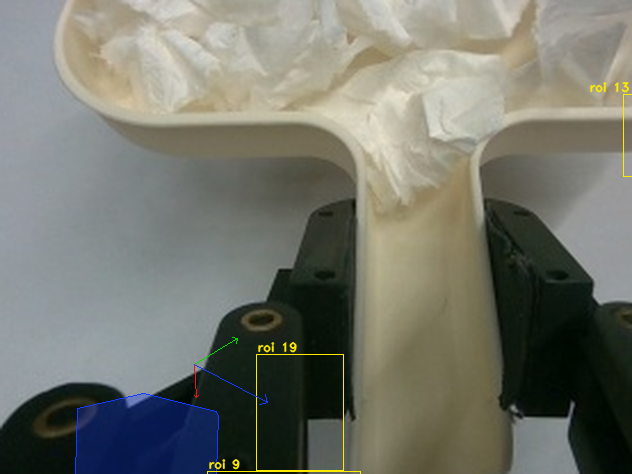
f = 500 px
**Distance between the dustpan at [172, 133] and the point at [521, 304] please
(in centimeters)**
7.2

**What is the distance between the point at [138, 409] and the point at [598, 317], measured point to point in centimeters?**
6.3

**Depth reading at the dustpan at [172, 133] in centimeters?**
10.0

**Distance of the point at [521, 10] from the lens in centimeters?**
11.6

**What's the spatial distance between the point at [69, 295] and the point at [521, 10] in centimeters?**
16.6

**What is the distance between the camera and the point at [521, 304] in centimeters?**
7.2

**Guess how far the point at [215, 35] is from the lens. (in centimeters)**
12.3

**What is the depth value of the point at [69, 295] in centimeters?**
17.9

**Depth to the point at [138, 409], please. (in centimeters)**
6.8

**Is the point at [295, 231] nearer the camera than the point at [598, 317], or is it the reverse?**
point at [598, 317]

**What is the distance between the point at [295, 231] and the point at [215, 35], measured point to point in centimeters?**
7.8

